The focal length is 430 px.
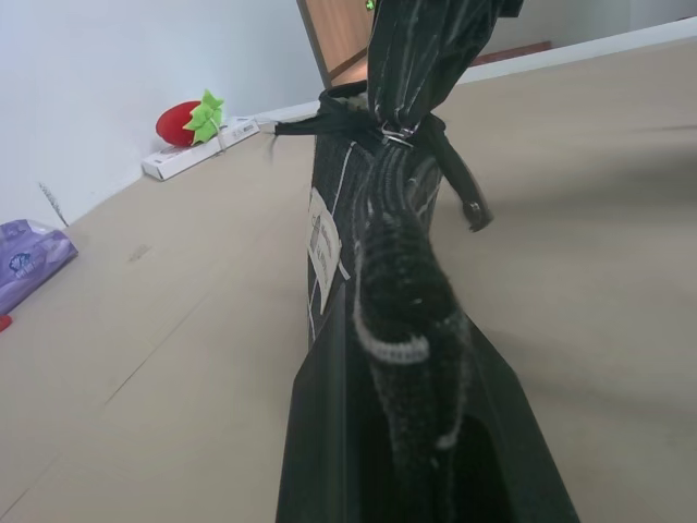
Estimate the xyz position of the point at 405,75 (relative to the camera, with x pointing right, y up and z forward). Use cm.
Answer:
(1.2, 4.0, 9.0)

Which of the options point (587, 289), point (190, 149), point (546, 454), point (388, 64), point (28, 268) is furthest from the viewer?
point (190, 149)

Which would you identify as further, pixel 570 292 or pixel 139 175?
pixel 139 175

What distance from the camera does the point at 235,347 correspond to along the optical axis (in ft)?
0.841

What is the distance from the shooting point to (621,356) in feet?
0.551

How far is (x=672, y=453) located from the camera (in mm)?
135

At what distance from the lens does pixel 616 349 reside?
0.562ft

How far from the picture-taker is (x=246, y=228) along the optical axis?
0.397m

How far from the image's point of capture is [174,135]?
643 mm

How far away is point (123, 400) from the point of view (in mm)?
247

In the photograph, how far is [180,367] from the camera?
0.841ft

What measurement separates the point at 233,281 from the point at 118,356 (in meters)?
0.092

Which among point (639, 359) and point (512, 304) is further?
point (512, 304)

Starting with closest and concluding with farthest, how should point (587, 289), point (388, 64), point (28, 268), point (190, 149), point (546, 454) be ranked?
point (546, 454) < point (388, 64) < point (587, 289) < point (28, 268) < point (190, 149)

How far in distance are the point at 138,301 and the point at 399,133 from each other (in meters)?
0.316

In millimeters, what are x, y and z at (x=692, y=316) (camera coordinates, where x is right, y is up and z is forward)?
(141, -22, 172)

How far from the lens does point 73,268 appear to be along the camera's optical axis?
45.2 cm

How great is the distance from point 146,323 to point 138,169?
0.461 m

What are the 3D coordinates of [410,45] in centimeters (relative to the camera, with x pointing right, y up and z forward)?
(1.3, 4.5, 8.8)

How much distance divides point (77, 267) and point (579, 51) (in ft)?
2.133

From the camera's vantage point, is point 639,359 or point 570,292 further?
point 570,292

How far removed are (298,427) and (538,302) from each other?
0.171m

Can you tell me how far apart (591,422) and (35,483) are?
26.0 centimetres
